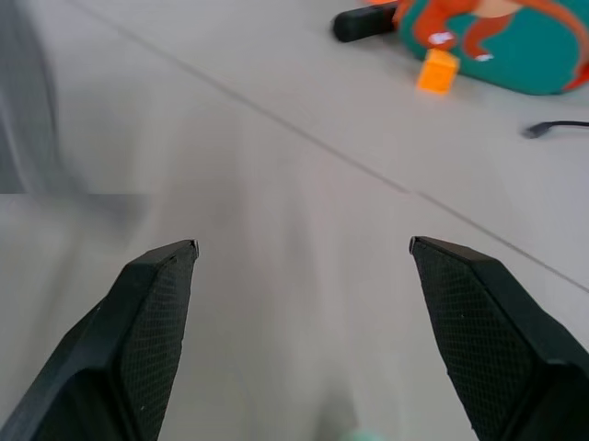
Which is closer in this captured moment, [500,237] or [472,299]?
[472,299]

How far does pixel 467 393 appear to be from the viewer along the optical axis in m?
0.07

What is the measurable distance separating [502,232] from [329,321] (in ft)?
0.47

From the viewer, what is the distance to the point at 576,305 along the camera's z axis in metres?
0.21

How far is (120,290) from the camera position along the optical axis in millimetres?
67

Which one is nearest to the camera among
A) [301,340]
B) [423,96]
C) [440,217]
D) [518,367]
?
[518,367]

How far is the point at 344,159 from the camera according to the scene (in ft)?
0.96

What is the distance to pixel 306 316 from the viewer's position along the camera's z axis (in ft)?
0.61

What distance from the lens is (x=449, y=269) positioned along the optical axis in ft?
0.27

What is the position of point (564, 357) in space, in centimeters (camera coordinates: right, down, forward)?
(4.2, 2.1, 5.5)

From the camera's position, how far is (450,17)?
1.326 ft

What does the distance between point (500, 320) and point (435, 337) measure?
1.06 inches

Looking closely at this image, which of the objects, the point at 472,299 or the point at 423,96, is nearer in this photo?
the point at 472,299

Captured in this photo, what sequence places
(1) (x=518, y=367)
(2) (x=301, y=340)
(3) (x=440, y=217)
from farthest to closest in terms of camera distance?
(3) (x=440, y=217)
(2) (x=301, y=340)
(1) (x=518, y=367)

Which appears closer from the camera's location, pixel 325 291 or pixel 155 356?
pixel 155 356

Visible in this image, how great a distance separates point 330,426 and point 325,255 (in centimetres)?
9.3

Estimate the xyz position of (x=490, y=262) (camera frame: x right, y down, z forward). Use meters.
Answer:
(0.041, 0.009, 0.073)

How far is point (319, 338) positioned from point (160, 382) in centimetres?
11.8

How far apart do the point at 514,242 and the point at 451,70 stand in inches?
9.18

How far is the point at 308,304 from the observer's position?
0.19m

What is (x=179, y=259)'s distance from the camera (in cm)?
8.6

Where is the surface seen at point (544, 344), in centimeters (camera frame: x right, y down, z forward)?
(4.1, 2.0, 5.7)

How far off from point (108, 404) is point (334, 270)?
0.16 metres
